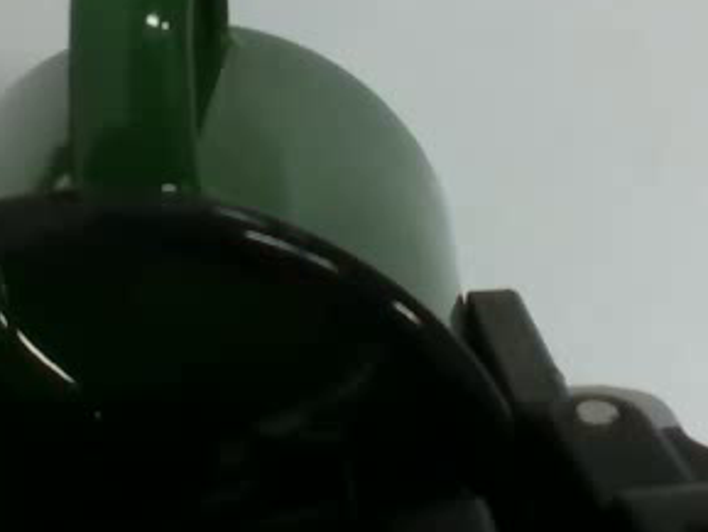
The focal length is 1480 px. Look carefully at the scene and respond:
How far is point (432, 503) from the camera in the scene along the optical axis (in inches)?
5.14

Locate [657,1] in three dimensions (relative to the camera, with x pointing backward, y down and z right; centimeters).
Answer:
(-30.2, -5.3, 6.0)

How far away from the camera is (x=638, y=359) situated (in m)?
0.294

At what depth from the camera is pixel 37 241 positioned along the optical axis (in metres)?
0.139

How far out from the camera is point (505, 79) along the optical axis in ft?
0.985

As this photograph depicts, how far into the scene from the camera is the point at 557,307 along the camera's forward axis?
295 mm

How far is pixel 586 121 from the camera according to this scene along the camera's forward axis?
0.981 feet

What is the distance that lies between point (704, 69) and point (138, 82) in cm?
17.7

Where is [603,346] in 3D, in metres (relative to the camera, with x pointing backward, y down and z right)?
(-0.294, 0.016, 0.048)

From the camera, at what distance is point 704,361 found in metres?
0.294

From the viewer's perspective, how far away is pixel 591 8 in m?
0.302

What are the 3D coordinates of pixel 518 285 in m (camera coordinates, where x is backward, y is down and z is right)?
(-0.295, 0.004, 0.032)

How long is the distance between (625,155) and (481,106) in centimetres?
3.0

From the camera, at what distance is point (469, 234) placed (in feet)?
0.972
